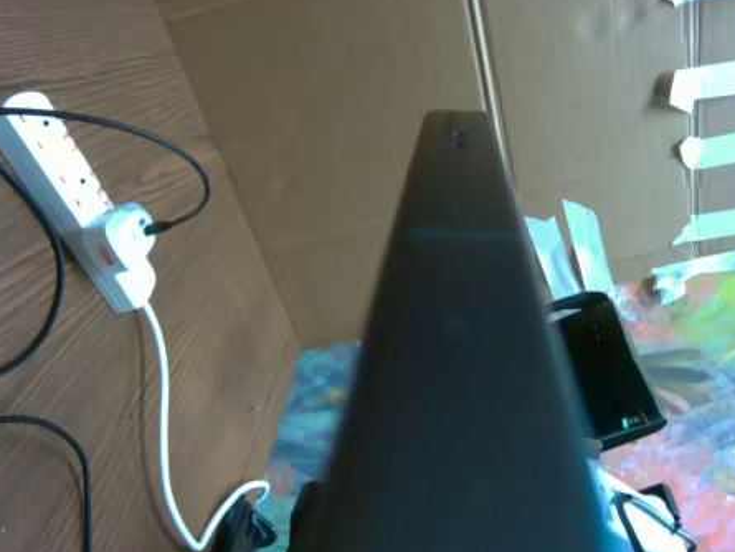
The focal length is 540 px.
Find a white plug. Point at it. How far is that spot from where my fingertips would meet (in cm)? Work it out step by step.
Where the fingertips would meet: at (405, 478), depth ≈ 9.5 cm
White plug: at (99, 228), depth ≈ 45.9 cm
Ahead = object depth - fingertip depth = 45.9 - 9.5 = 36.4 cm
Right of the fingertips ≈ -26.7 cm
Down from the fingertips ≈ -8.5 cm
Straight-line distance = √(ahead² + right² + down²) = √(36.4² + (-26.7)² + (-8.5)²) = 45.9 cm
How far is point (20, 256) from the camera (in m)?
0.424
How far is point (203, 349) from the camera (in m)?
0.672
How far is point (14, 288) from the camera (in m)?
0.411
